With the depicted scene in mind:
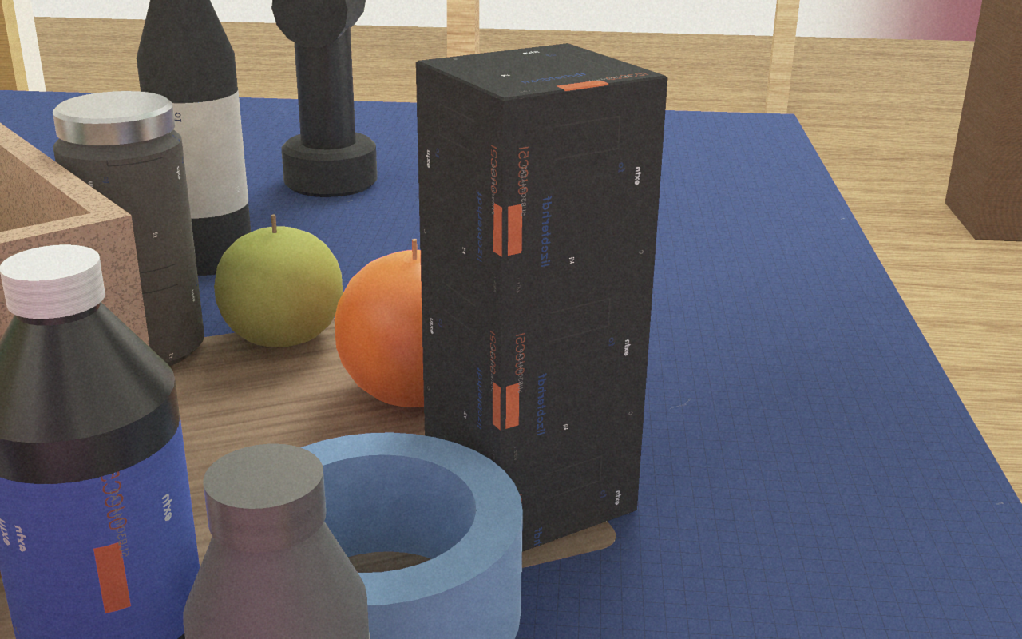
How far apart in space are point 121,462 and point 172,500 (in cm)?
3.0

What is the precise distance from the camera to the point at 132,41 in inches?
178.84

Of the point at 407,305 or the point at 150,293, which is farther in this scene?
the point at 150,293

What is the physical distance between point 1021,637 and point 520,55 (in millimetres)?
299

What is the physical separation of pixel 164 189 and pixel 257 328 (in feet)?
0.295

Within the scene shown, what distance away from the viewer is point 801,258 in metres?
0.785

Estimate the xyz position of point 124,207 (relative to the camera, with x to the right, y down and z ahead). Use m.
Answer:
(-0.197, -0.057, 0.577)

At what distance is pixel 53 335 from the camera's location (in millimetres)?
358

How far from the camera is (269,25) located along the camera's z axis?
4870mm

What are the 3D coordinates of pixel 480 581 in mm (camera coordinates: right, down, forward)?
(-11, 91, 393)

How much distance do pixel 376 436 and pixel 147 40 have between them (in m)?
0.351

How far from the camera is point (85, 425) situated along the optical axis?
0.357 m

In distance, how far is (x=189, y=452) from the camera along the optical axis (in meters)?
0.549

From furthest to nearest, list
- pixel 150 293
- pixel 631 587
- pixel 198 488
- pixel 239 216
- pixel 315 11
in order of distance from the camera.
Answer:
pixel 315 11, pixel 239 216, pixel 150 293, pixel 198 488, pixel 631 587

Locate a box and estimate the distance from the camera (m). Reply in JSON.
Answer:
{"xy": [540, 270], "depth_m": 0.428}

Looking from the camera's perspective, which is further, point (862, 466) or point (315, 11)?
point (315, 11)

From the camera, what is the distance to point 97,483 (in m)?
0.364

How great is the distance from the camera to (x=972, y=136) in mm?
2694
